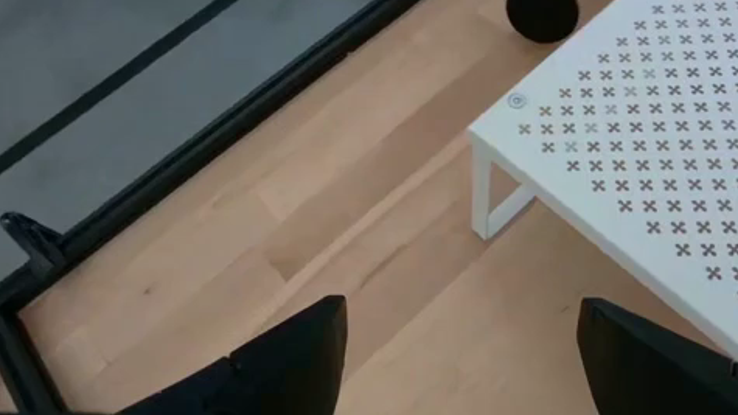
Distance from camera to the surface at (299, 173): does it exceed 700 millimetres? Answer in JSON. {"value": false}
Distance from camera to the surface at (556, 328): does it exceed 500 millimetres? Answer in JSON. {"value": false}
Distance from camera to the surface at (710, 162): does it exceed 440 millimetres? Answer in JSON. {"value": false}
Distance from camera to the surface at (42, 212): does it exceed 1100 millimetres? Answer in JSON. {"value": true}
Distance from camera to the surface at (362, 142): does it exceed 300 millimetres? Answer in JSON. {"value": true}
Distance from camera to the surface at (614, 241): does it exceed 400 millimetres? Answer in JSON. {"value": false}
